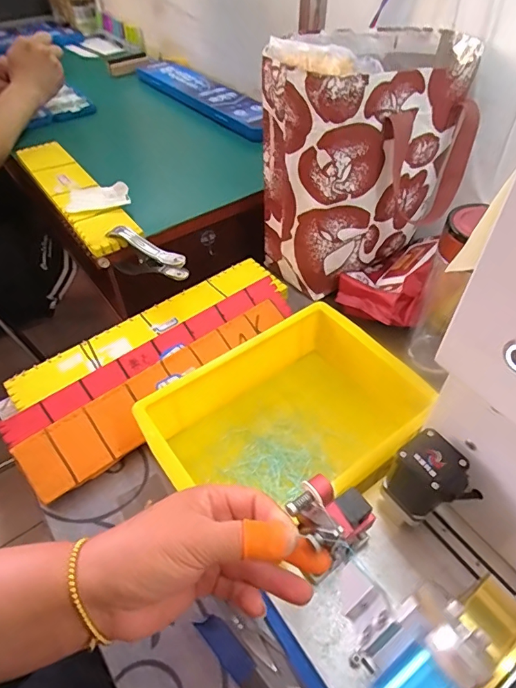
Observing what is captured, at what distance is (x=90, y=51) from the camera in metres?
1.441

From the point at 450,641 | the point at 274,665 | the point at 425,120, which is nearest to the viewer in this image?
the point at 450,641

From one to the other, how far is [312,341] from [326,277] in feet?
0.362

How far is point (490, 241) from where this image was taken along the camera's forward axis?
0.739 feet

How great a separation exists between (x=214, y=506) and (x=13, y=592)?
0.421ft

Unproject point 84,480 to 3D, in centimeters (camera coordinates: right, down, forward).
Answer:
(-17.4, 13.7, 45.1)

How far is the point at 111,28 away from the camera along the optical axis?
4.308 feet

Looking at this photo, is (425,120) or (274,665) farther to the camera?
(425,120)

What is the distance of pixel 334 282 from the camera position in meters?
0.604

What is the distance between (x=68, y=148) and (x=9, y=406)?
2.453ft

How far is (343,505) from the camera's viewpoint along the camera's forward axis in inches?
11.91

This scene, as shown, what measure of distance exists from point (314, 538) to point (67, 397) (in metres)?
0.325

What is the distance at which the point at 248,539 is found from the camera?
0.864 ft

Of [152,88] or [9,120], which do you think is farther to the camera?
[152,88]

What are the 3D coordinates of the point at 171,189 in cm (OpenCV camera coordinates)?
(-24.4, -43.4, 125.7)

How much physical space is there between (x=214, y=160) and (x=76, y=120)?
0.366 metres

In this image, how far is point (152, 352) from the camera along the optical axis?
51.9 centimetres

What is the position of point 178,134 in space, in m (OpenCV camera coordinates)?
(-0.210, -0.556, 1.183)

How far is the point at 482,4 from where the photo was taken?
49.0 centimetres

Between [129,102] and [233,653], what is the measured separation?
3.791 ft

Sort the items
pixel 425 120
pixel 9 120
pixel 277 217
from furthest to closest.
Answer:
1. pixel 9 120
2. pixel 277 217
3. pixel 425 120

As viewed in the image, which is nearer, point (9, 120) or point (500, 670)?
point (500, 670)

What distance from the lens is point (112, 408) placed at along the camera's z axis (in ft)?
1.568
